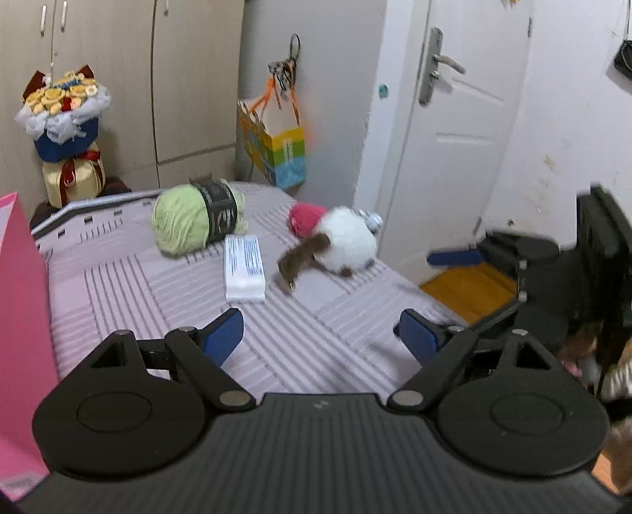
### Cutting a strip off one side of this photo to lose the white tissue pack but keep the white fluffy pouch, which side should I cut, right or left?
left

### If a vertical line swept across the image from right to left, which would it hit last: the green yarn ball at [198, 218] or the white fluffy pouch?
the green yarn ball

